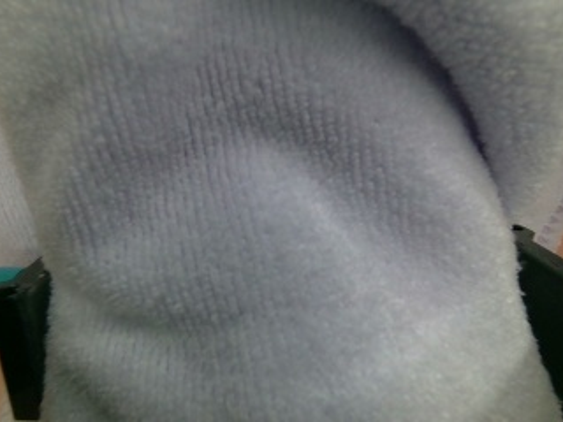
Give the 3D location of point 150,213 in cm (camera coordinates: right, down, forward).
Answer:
(-2.2, 0.0, 6.1)

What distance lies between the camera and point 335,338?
6.3 cm

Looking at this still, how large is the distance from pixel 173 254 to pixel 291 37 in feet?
0.12

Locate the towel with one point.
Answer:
(254, 196)

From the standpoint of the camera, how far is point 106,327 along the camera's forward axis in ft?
0.21

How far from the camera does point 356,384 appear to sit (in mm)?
62

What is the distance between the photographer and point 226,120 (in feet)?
0.20

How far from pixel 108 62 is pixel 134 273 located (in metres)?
0.03

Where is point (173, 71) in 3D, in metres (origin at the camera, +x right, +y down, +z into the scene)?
(-0.016, -0.021, 0.056)

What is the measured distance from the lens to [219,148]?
0.06 meters

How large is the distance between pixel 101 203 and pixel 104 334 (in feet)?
0.08

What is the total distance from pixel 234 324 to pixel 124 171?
0.101ft

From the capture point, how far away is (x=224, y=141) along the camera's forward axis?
0.06 m

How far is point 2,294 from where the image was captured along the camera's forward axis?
0.07 metres

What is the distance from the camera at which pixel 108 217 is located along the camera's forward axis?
62 millimetres
